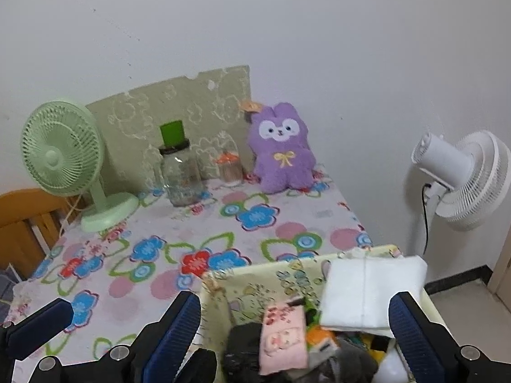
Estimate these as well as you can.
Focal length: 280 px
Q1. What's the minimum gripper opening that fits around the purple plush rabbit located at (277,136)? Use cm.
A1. Approximately 12.2 centimetres.

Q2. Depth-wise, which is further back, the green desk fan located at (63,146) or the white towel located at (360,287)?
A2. The green desk fan is further away.

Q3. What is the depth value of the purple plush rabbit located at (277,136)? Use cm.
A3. The purple plush rabbit located at (277,136) sits about 59.2 centimetres away.

